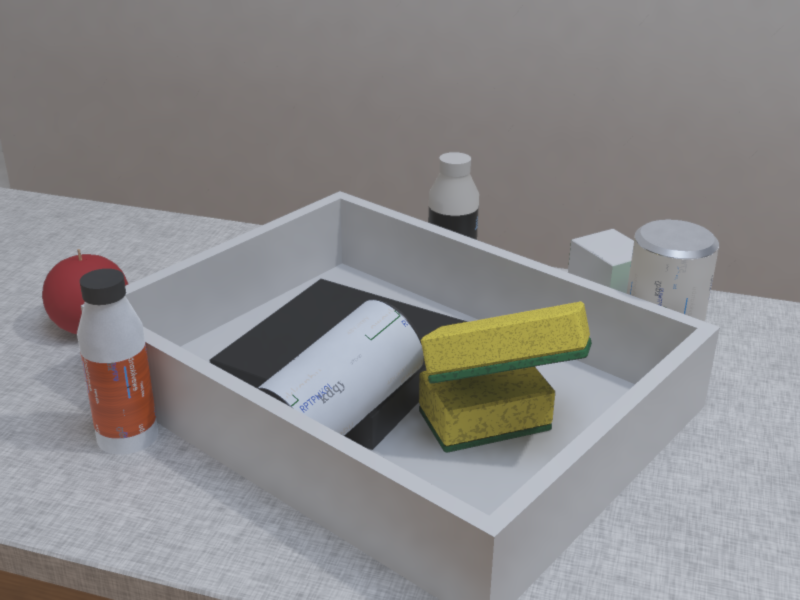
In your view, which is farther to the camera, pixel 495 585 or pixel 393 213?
pixel 393 213

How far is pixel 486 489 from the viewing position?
2.281 feet

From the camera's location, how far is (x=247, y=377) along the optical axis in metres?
0.769

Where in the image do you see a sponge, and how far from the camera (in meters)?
(486, 408), 0.721 meters

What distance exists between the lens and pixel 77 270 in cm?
84.3

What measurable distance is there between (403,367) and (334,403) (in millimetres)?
66

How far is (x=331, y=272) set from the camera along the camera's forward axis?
978 mm

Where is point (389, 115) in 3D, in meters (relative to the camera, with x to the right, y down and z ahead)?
(-0.014, -0.251, 1.331)

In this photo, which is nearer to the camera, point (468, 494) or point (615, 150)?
point (468, 494)

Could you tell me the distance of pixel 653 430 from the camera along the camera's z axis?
2.326ft

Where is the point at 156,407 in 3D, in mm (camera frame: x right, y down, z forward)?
(-189, 83, 757)

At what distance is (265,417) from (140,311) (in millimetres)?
205

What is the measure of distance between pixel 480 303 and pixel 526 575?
32.8 centimetres

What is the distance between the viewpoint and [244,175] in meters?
1.446

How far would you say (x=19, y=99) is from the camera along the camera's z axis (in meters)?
1.502

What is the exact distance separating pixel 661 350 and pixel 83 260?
19.57 inches

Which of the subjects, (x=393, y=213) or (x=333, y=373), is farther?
(x=393, y=213)

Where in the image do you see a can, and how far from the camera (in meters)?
(350, 367), 0.696 meters

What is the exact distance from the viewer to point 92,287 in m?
0.672
